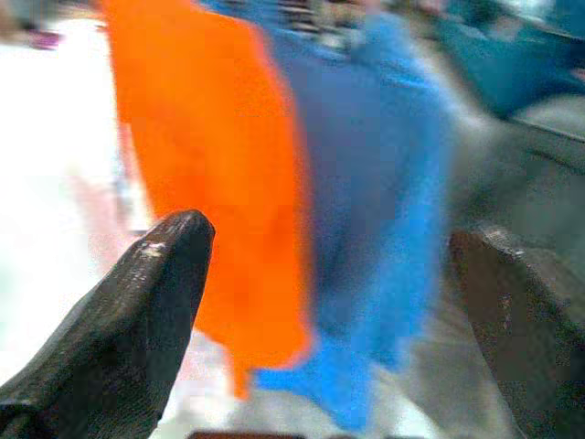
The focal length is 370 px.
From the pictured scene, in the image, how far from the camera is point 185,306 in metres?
0.083

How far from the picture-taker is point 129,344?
6.1 cm

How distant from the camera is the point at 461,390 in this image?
2.893 feet

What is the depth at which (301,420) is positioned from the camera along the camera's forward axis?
2.642 ft

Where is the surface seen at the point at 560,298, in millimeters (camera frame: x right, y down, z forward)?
(46, 14, 63)

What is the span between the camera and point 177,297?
0.077 metres

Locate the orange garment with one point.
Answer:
[206,173]

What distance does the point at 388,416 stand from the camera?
83.0 centimetres

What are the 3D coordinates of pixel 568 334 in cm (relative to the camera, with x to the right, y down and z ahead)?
(4.5, 1.9, 6.1)

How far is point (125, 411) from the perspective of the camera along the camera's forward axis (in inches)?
2.50

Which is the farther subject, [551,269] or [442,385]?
[442,385]

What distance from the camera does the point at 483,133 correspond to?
890 mm

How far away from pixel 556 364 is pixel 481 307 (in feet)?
0.080

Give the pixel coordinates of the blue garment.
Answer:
(365, 192)

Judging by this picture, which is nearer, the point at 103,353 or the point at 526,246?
the point at 103,353

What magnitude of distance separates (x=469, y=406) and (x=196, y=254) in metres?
0.981

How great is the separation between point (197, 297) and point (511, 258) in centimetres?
7.3

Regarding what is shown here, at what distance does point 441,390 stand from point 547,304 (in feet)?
3.132

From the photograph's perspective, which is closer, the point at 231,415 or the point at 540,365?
the point at 540,365
